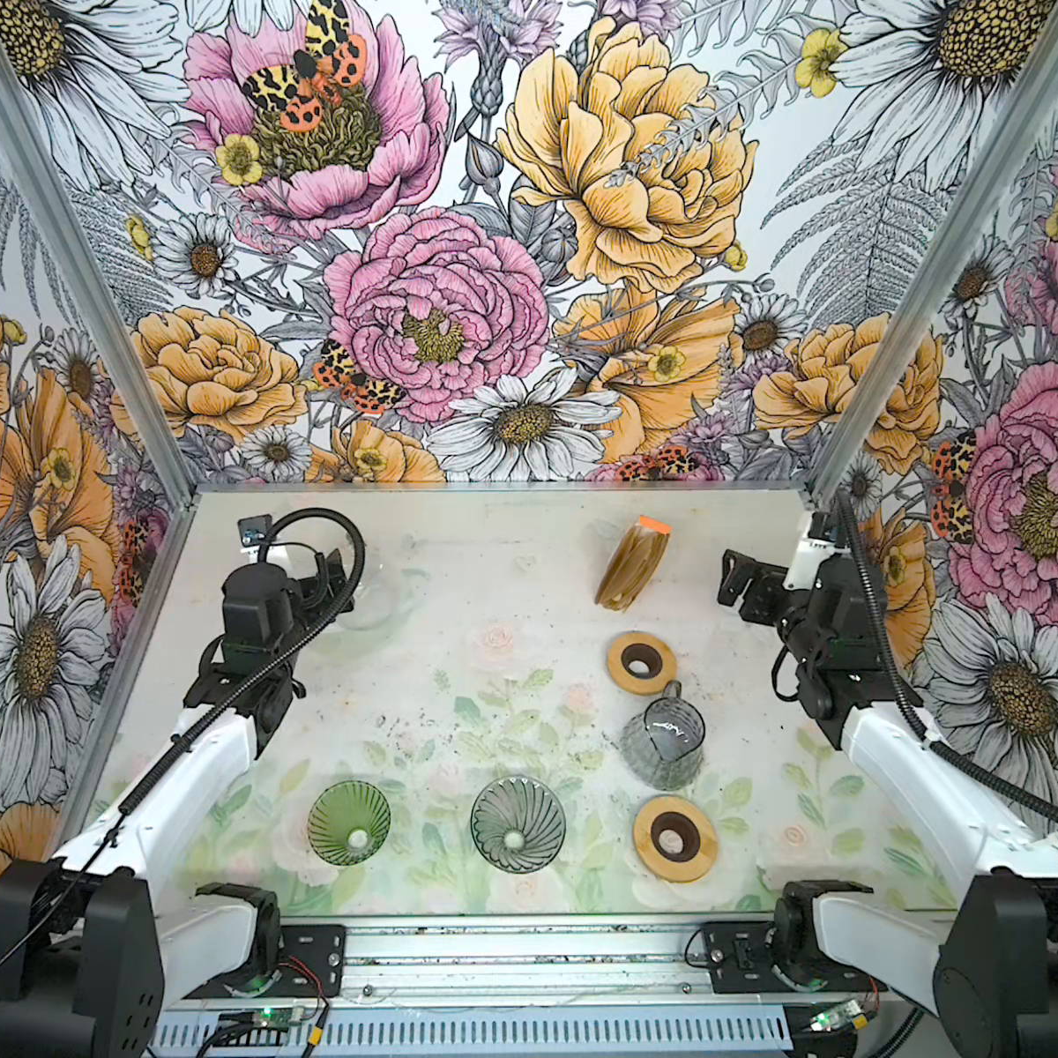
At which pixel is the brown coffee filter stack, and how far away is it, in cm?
(635, 562), 104.4 cm
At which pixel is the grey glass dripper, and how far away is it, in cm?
(518, 824), 83.0 cm
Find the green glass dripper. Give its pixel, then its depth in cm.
(350, 821), 81.8 cm
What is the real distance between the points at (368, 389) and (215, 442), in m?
0.314
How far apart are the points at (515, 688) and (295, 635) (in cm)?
38.6
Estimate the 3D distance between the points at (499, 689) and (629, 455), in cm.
53.2
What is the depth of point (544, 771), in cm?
89.9
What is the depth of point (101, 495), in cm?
103.2
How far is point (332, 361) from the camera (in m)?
1.092
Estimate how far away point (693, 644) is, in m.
1.029
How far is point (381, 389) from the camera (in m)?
1.127
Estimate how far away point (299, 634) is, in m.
0.715
